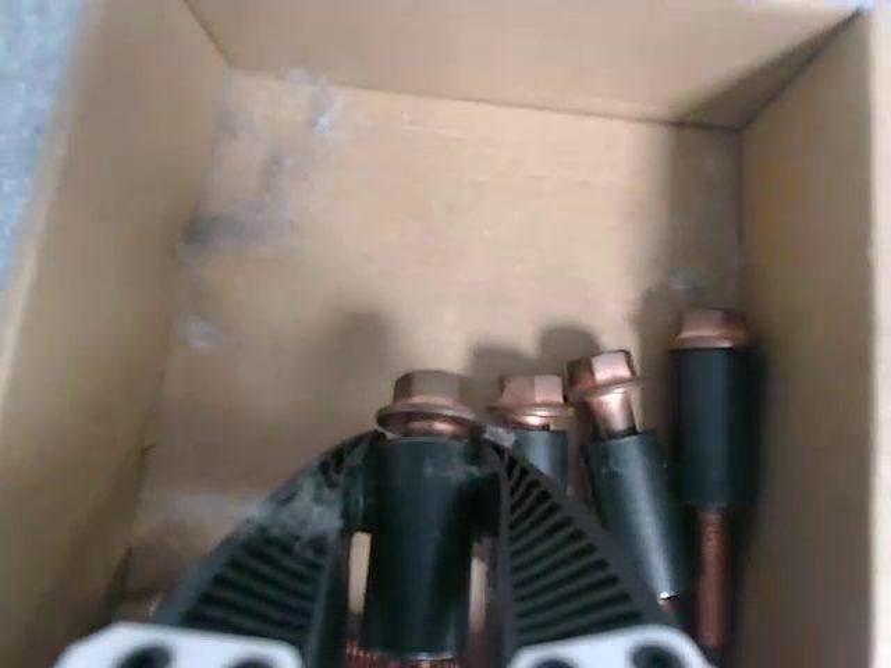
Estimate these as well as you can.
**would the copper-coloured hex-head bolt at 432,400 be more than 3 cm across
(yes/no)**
no

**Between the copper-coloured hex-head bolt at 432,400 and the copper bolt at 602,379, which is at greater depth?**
the copper bolt

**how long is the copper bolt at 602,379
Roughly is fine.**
2 cm

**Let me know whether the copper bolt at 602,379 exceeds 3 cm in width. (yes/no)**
no

